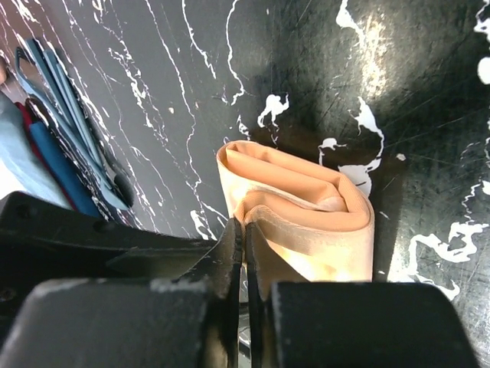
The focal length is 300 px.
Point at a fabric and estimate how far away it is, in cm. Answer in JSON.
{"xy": [314, 216], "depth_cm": 12.5}
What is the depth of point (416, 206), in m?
0.115
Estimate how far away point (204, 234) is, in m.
0.262
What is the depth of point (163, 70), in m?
0.172
